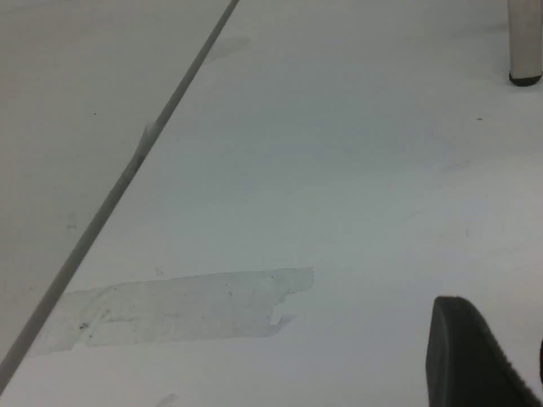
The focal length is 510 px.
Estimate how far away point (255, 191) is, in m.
0.375
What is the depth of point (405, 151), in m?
0.363
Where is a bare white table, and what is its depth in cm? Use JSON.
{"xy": [341, 198], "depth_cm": 34.7}
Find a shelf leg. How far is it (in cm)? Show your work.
Location: (525, 39)
Edge pixels: (509, 43), (542, 43)
Span in the image = 542 - 509 = 33 px
True span ≈ 2.2 cm
Depth = focal length · true span / span in the image = 510 · 2.2 / 33 = 34.0 cm
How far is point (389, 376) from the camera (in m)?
0.249
